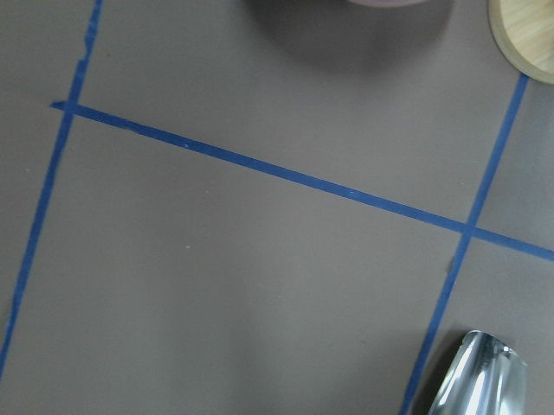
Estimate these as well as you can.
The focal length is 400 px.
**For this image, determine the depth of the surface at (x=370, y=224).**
392 mm

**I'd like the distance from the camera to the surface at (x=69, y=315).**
391 mm

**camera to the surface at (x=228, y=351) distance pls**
399 mm

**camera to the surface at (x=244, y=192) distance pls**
386 mm

